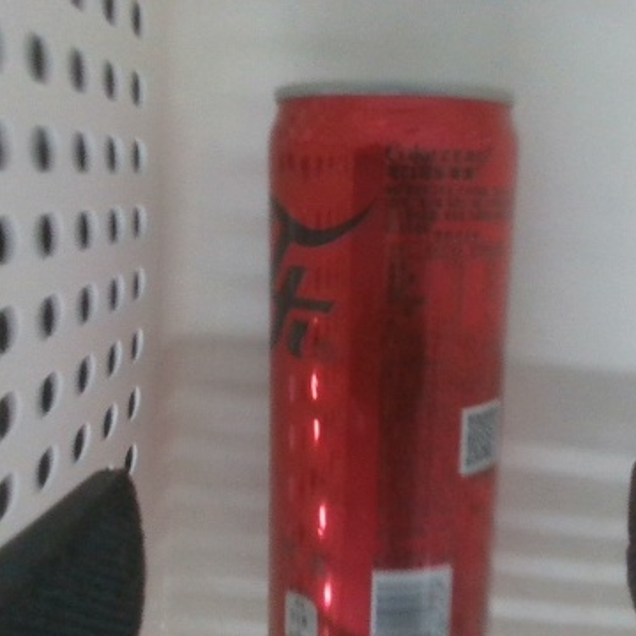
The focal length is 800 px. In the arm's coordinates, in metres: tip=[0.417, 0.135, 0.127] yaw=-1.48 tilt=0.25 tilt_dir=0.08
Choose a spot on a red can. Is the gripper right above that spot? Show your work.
Red can: pixel (393, 354)
Going straight down, the gripper lands at: (385, 434)
Gap right in the picture ~ 0.003 m
Gap up in the picture ~ 0.018 m
Picture right, in the arm's axes = (cos(yaw), sin(yaw)) = (cos(-1.48), sin(-1.48)) = (0.091, -0.996)
Picture up, in the arm's axes = (-sin(yaw), cos(yaw)) = (0.996, 0.091)
Move = gap right * picture right + gap up * picture up = 0.003 * (0.091, -0.996) + 0.018 * (0.996, 0.091) = (0.018, -0.001) m
New position = tip + move = (0.417, 0.135) + (0.018, -0.001) = (0.435, 0.134) m
Length of the move = sqrt(0.018**2 + (-0.001)**2) = 0.018 m
Lined up (within 0.02 m)? 0.018 < 0.02, so yes
